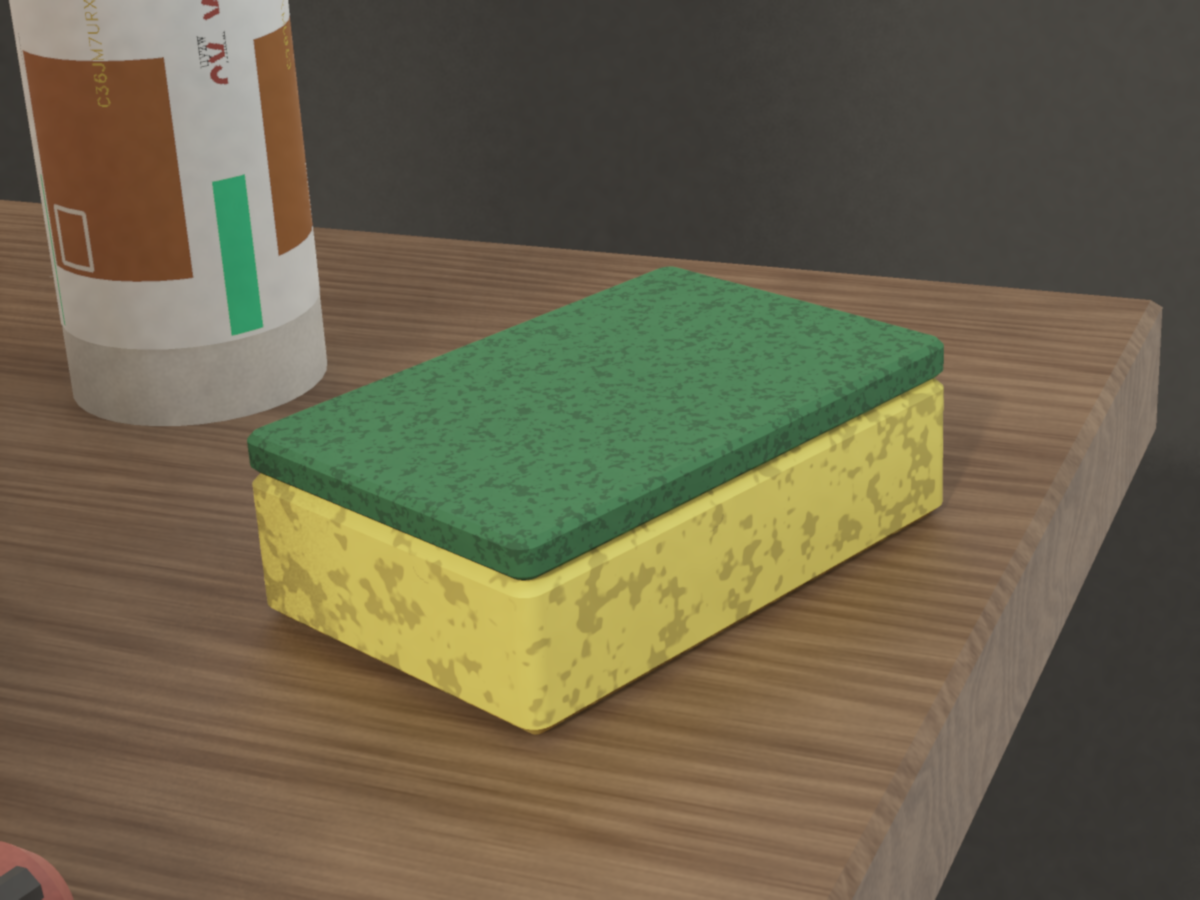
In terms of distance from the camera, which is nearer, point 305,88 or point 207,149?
point 207,149

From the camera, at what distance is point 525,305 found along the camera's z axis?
0.454 metres

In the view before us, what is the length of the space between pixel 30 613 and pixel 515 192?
0.455 metres

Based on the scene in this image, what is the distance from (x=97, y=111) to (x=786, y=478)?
0.467 ft

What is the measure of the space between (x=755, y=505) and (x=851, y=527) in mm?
25

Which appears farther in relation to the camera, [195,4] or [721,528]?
[195,4]

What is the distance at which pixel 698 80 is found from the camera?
734 millimetres

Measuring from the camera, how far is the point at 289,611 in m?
0.330

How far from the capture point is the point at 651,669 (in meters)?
0.312

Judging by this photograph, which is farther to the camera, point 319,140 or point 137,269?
point 319,140

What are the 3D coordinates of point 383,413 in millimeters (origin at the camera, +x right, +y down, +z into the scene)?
(-32, -5, 328)

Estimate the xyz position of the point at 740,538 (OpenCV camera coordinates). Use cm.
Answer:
(2.0, 1.3, 31.8)

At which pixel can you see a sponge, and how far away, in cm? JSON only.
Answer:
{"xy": [597, 487], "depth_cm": 30.1}

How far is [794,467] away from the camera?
0.323 meters

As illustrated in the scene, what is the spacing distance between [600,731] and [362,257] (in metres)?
0.210

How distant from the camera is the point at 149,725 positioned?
0.308 metres

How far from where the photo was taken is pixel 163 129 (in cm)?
38.3

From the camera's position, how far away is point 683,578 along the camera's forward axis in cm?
31.1
